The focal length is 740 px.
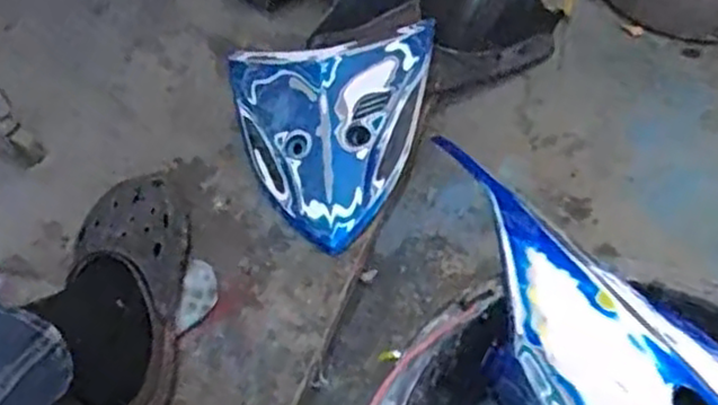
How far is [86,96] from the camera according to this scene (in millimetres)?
1013

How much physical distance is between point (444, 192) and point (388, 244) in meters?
0.100

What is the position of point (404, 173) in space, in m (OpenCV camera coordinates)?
(0.052, -0.034, 0.860)

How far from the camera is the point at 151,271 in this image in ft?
2.465

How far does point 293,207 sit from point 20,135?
0.366 metres

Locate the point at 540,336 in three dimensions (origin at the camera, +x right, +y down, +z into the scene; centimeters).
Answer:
(11.8, 8.7, 48.3)

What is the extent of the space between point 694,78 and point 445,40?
1.066 ft

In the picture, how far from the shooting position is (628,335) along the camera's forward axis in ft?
1.520

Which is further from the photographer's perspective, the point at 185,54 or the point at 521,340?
the point at 185,54

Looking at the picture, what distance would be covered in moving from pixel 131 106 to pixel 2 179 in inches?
7.38

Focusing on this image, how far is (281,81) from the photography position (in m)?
0.923

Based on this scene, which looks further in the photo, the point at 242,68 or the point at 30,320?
the point at 242,68

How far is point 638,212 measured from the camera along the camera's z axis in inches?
33.45

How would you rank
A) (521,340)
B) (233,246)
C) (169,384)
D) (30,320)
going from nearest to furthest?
(521,340) < (30,320) < (169,384) < (233,246)

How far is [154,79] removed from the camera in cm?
101.9

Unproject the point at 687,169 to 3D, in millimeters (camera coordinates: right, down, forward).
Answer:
(392, -39, 889)

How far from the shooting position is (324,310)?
30.62 inches

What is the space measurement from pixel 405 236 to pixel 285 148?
177 mm

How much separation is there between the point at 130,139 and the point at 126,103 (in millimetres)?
69

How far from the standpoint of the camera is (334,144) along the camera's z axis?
0.858m

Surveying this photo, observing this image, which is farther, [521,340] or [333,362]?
[333,362]

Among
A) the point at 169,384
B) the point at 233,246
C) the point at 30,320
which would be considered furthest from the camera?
the point at 233,246

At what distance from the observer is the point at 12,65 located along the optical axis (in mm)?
1095
